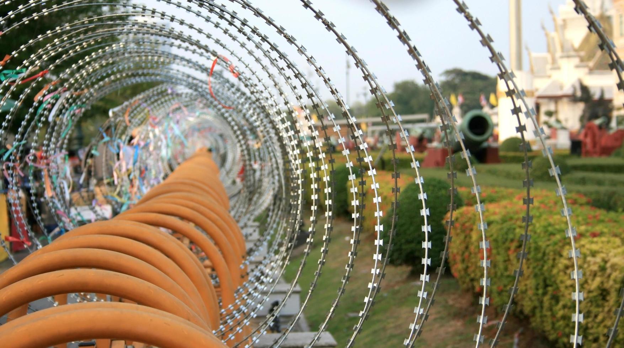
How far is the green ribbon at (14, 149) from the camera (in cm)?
693.8
